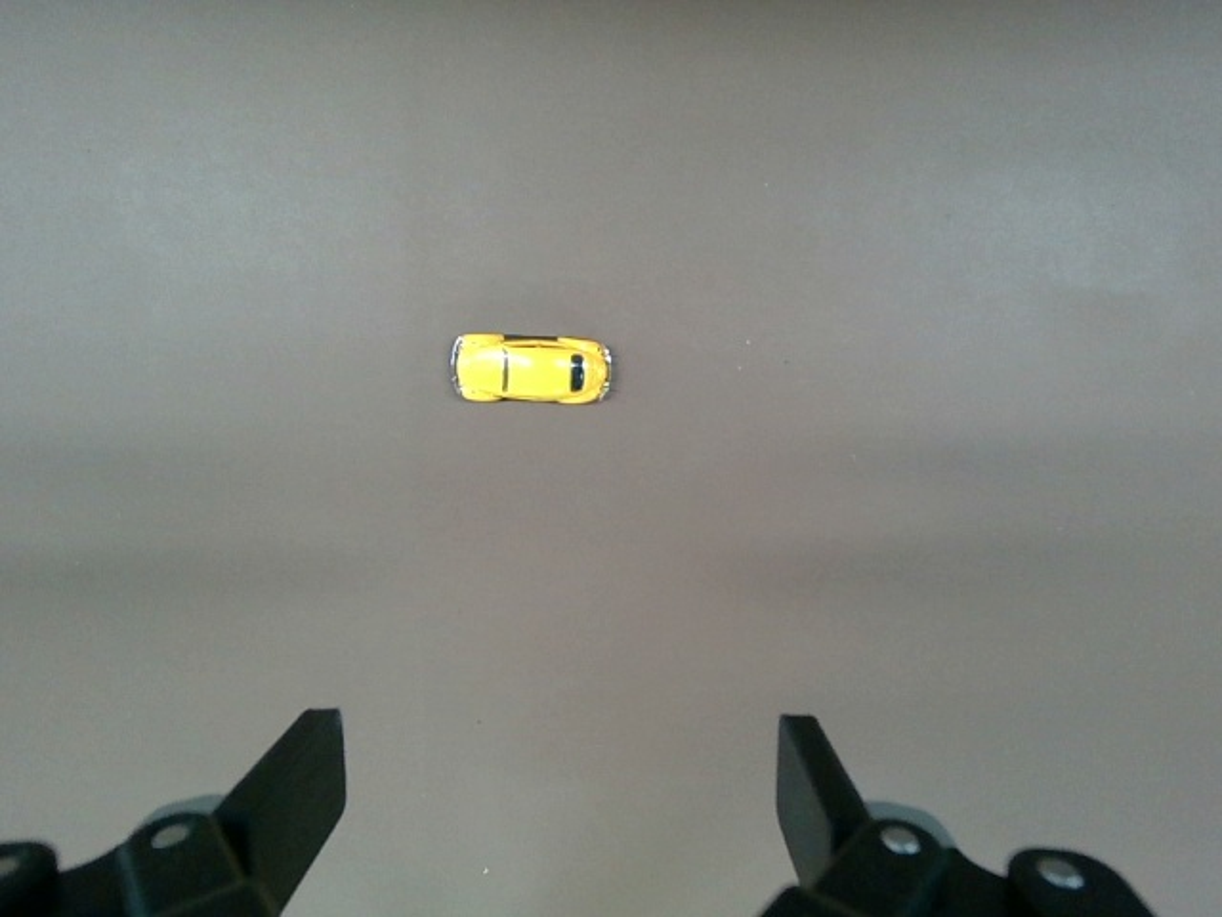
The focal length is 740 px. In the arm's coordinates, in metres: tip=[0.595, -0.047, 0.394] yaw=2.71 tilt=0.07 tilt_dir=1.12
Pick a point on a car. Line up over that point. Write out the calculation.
Car: pixel (493, 367)
Going straight down, the gripper lands at: (596, 443)
Gap right in the picture ≈ -0.069 m
Gap up in the picture ≈ 0.059 m
Picture right, in the arm's axes = (cos(yaw), sin(yaw)) = (cos(2.71), sin(2.71)) = (-0.908, 0.418)
Picture up, in the arm's axes = (-sin(yaw), cos(yaw)) = (-0.418, -0.908)
Move = gap right × picture right + gap up × picture up = -0.069 × (-0.908, 0.418) + 0.059 × (-0.418, -0.908) = (0.038, -0.082) m
Goal = tip + move = (0.595, -0.047) + (0.038, -0.082) = (0.633, -0.129) m
Distance to move = √(0.038² + (-0.082)²) = 0.090 m
Lined up before moving (within 0.02 m)? 0.090 ≥ 0.02, so no
